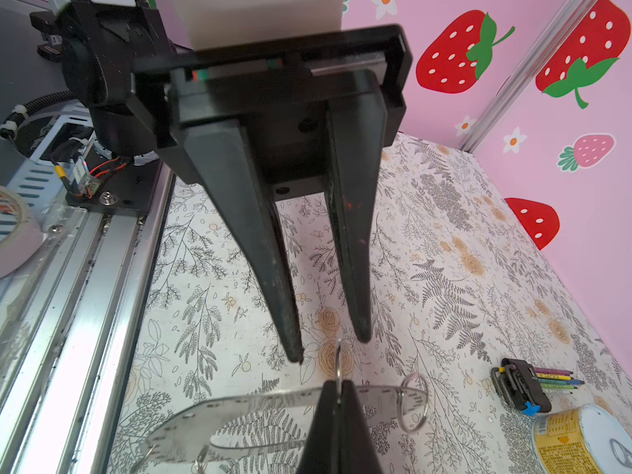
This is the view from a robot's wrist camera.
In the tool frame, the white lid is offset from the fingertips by 28.3 centimeters to the right, 22.0 centimeters down and 9.7 centimeters forward.
